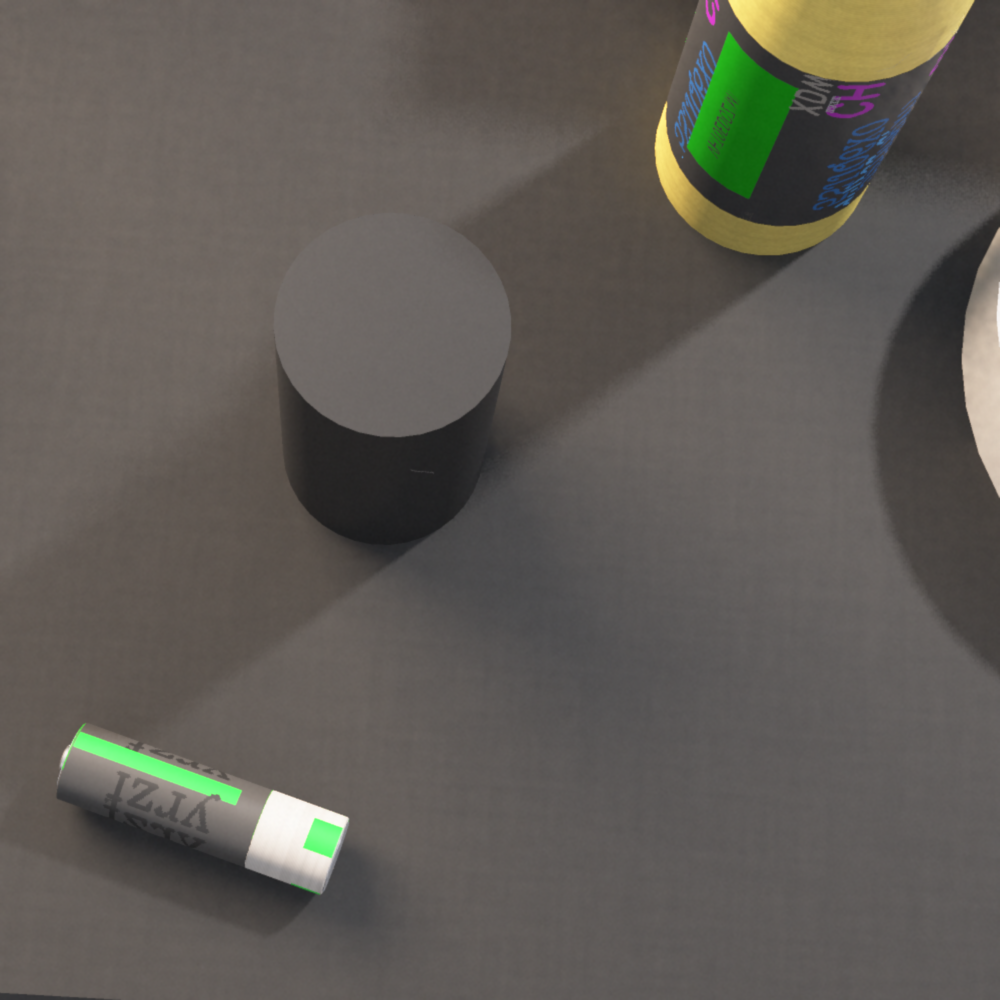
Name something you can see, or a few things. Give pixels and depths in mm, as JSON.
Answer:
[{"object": "cylinder", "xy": [388, 374], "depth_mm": 355}]

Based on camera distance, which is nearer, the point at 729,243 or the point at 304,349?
the point at 304,349

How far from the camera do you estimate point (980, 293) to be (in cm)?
43.0

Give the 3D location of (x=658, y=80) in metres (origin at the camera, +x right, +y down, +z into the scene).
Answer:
(0.032, -0.084, 0.448)

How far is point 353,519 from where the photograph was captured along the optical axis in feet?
1.326

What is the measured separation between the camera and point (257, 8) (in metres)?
0.446

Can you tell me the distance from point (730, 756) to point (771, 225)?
0.329ft

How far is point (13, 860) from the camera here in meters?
0.399

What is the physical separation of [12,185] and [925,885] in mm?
217

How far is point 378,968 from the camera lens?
15.68 inches

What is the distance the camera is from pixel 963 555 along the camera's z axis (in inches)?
16.79

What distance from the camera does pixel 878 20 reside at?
0.350 m

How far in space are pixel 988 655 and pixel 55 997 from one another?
181mm

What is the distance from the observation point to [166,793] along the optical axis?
390mm

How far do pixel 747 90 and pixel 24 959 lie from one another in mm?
196

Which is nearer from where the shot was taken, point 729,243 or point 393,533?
point 393,533

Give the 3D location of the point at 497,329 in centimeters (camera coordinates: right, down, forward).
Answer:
(0.0, -2.7, 35.9)

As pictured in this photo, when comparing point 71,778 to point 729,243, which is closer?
point 71,778
